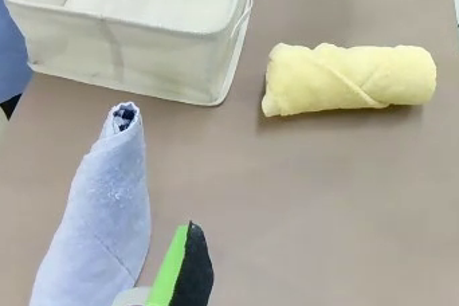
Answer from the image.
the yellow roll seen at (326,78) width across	73 millimetres.
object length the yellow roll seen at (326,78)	216 millimetres.
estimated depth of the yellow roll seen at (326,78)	573 millimetres.
